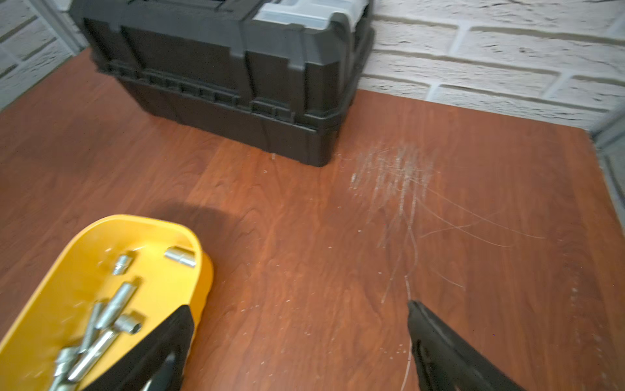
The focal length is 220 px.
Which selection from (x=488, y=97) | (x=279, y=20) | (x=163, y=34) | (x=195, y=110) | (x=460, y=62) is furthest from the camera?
(x=488, y=97)

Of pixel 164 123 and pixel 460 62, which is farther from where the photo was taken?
pixel 164 123

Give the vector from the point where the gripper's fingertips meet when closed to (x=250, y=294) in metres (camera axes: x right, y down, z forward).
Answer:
(-0.068, 0.068, 0.179)

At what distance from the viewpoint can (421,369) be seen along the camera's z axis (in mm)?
85

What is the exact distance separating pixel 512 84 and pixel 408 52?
0.609 ft

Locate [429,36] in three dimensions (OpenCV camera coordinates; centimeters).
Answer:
(20.7, -24.1, 36.2)

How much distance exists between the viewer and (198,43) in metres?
0.243

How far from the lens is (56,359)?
240mm

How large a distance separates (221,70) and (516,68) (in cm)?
46.4

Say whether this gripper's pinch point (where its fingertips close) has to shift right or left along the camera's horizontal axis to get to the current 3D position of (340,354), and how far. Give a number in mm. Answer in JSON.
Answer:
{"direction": "right", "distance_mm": 39}

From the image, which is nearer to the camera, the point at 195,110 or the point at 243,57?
the point at 243,57

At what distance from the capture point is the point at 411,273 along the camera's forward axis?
0.278 meters

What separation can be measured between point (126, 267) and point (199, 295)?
0.436ft

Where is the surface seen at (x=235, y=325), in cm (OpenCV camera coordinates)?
(-8.1, 14.6, 25.9)

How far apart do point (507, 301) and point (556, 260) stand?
92 mm

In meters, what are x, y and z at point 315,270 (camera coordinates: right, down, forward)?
(0.015, 0.094, 0.285)

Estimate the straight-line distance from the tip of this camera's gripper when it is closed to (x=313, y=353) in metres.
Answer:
0.187

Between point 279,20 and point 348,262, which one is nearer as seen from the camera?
point 279,20

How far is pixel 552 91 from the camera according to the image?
1.217 feet

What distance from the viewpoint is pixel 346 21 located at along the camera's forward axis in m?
0.220

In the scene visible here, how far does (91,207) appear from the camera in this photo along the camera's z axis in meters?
0.342

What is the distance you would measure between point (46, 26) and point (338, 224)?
32.59 inches

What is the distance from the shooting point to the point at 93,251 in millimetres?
268

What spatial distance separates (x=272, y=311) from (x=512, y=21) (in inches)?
19.70

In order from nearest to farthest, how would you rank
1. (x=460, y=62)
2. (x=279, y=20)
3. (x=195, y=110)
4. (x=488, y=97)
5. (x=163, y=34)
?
(x=279, y=20)
(x=163, y=34)
(x=195, y=110)
(x=460, y=62)
(x=488, y=97)

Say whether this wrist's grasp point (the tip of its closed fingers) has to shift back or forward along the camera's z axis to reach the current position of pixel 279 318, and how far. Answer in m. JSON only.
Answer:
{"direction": "forward", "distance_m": 0.165}

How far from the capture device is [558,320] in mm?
249
